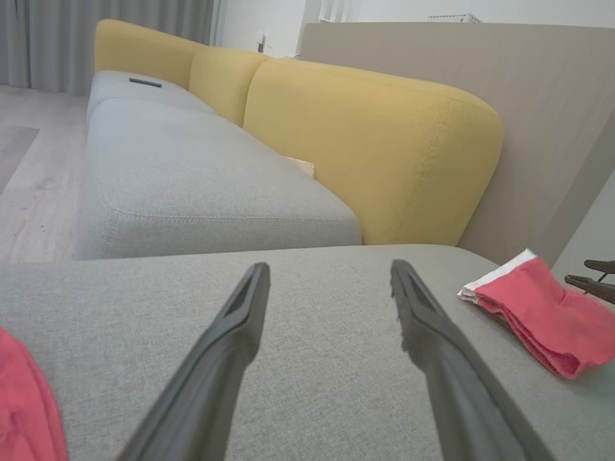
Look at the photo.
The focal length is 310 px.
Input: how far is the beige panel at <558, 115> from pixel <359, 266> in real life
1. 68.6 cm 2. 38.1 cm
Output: 1
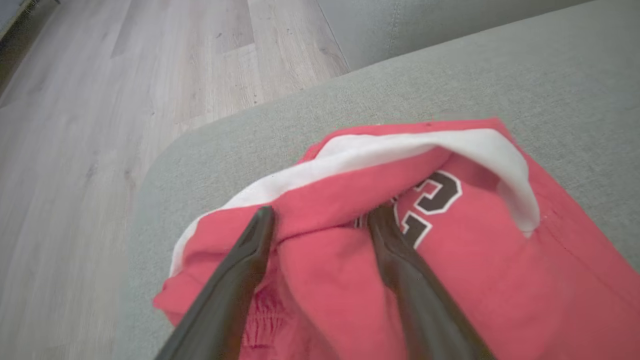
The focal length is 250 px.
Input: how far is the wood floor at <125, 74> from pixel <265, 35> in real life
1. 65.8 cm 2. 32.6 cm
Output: 1
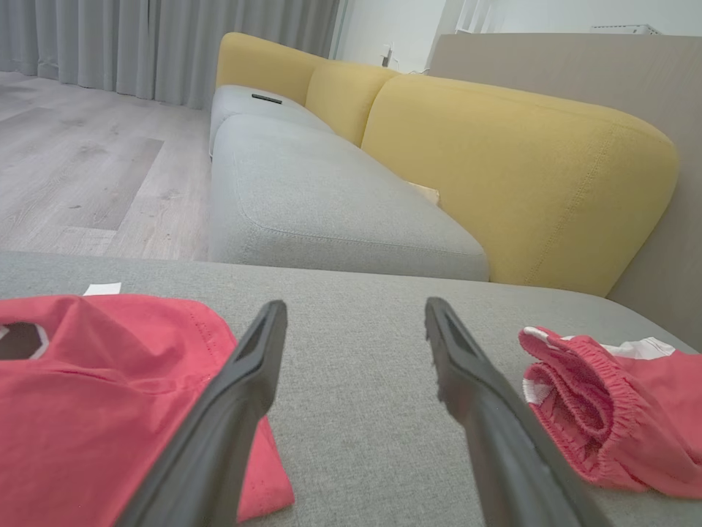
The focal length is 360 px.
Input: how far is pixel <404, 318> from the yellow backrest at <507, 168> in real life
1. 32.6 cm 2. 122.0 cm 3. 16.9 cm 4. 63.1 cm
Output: 4
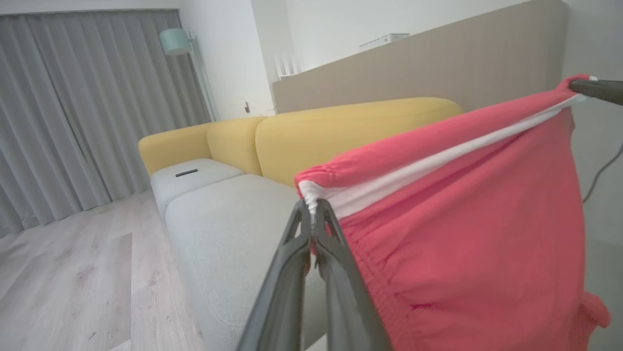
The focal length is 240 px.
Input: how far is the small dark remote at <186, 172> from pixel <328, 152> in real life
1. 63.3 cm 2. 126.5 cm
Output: 2
